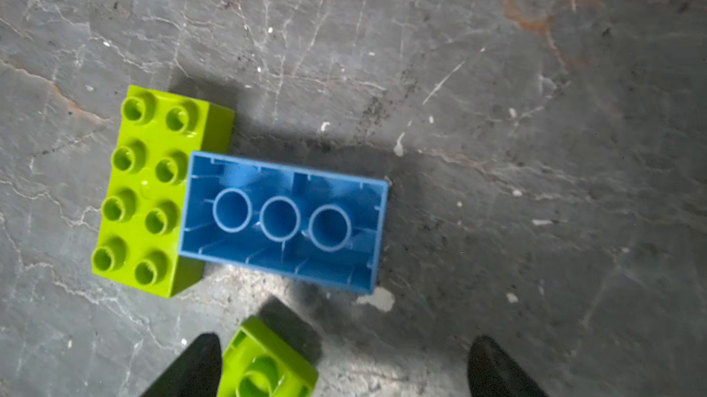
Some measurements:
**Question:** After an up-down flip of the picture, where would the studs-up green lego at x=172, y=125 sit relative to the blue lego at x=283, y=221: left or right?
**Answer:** left

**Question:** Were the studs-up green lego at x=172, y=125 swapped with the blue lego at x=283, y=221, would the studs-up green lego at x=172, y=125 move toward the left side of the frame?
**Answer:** no

